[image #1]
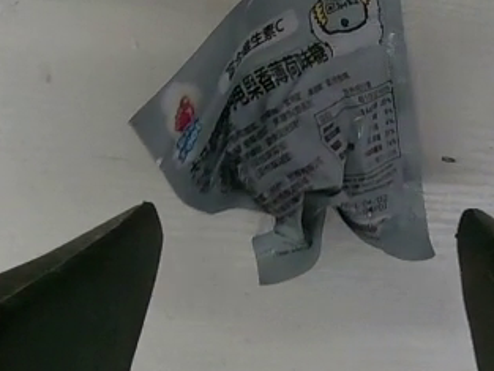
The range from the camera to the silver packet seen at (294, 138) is 6.5 in.
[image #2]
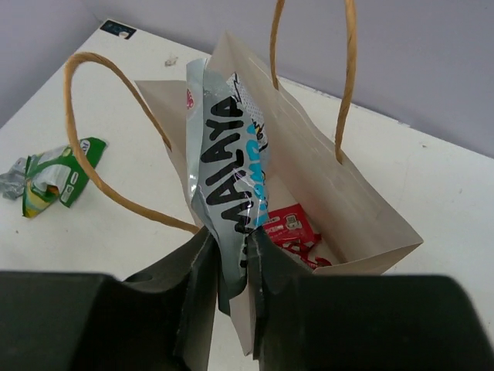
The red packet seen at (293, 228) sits 16.2 in from the camera.
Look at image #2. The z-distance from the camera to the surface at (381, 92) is 18.0 in.
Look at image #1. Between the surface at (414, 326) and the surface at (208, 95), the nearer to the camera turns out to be the surface at (208, 95).
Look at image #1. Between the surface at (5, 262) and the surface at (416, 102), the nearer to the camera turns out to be the surface at (416, 102).
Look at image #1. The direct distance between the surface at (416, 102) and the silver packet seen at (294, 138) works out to 1.8 in.
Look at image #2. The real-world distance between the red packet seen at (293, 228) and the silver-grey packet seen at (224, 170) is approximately 11.9 in.
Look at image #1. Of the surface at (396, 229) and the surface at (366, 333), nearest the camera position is the surface at (396, 229).
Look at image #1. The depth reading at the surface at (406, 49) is 7.1 in.
